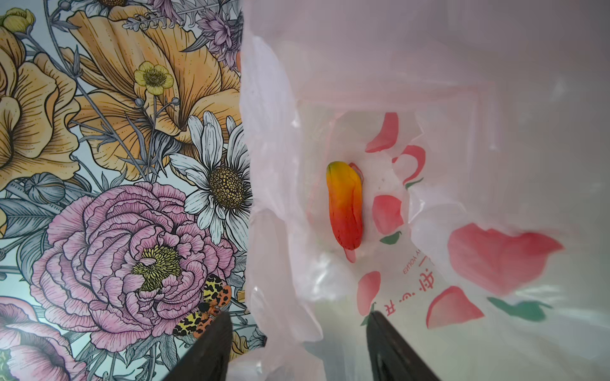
[request] Is the yellow-red mango @ (344, 204) positioned to the left or right of the gripper in this frame?
[reply] Right.
[request] How far ahead of your fingertips is the yellow-red mango @ (344, 204), counting only the way the gripper faces in m?
[reply] 0.208 meters.
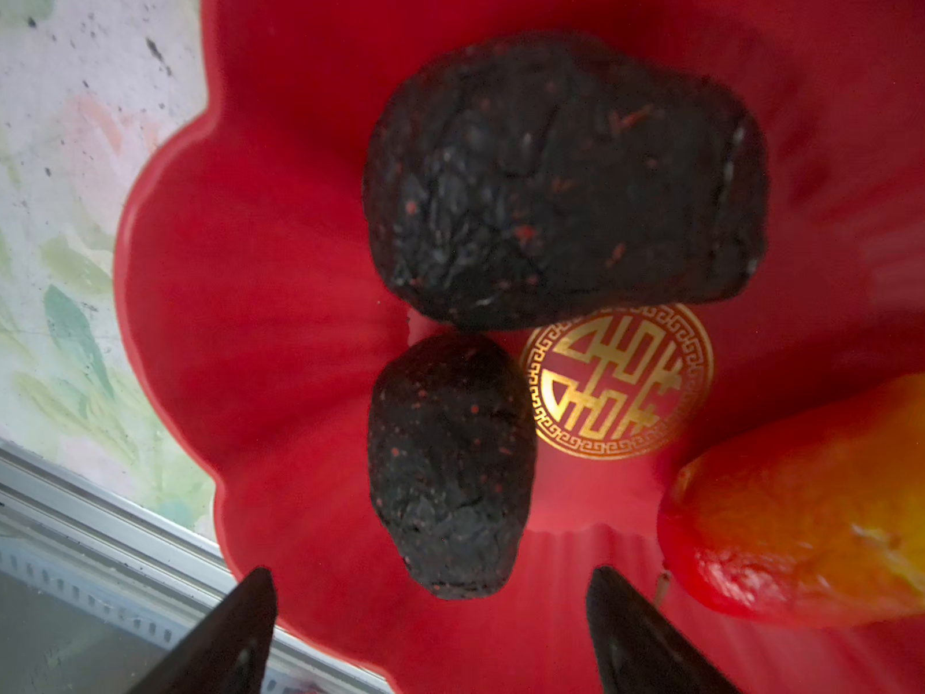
[request] Is the larger avocado @ (567, 181) positioned to the left or right of the gripper in this frame?
[reply] Right.
[request] How far ahead of your fingertips is the smaller avocado @ (452, 469), counting only the way the gripper faces in m?
[reply] 0.008 meters.
